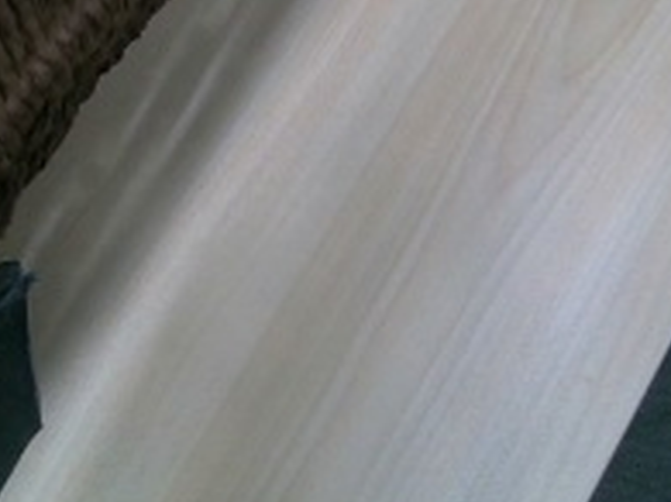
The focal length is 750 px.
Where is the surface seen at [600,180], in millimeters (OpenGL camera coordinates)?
(79, 21, -227)

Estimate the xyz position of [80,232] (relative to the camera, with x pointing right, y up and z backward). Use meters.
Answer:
(-0.066, 0.005, -0.189)

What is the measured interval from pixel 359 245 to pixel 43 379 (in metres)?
0.09

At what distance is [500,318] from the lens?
0.22 metres

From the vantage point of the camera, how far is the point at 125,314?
19.1cm

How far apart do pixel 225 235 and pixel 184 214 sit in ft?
0.04

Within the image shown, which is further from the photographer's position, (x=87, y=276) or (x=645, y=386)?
(x=645, y=386)

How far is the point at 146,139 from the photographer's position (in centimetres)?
19.4

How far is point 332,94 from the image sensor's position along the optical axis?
0.21 meters

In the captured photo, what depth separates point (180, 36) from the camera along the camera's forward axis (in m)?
0.20

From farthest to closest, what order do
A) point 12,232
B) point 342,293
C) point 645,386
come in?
point 645,386
point 342,293
point 12,232

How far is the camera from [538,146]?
22.2cm

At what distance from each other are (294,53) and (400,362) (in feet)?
0.30

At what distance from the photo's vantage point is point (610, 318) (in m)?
0.23

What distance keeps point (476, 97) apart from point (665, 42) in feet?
0.22

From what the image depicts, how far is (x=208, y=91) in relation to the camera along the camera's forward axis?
0.649ft

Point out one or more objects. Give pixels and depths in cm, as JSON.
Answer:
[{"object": "counter", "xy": [393, 283], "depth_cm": 21.0}]
